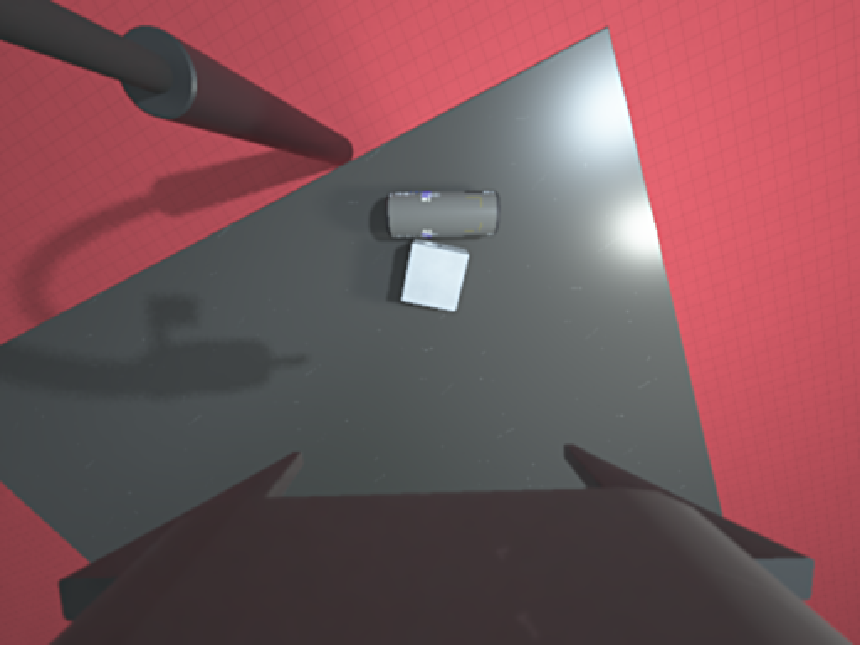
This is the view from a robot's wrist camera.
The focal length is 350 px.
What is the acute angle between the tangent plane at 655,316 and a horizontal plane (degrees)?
0

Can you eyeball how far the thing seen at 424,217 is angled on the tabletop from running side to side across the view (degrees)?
1

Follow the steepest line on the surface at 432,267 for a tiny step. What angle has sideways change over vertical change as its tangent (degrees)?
90

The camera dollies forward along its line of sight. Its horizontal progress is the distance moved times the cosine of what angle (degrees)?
70

